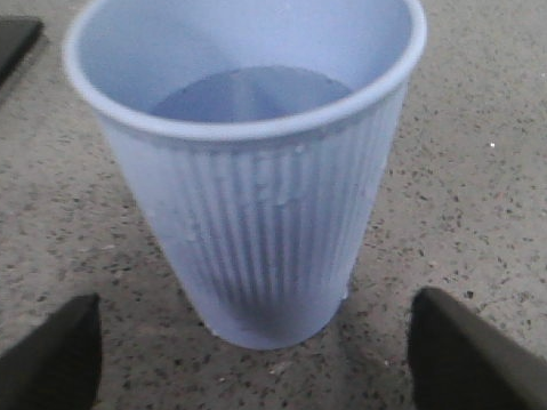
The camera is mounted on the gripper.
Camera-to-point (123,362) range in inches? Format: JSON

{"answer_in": 7.4}

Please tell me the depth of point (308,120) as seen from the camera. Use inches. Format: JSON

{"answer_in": 4.0}

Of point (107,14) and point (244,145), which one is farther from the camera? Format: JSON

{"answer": "point (107,14)"}

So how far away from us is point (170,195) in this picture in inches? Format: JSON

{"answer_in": 4.8}

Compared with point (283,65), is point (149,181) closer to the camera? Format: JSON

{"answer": true}

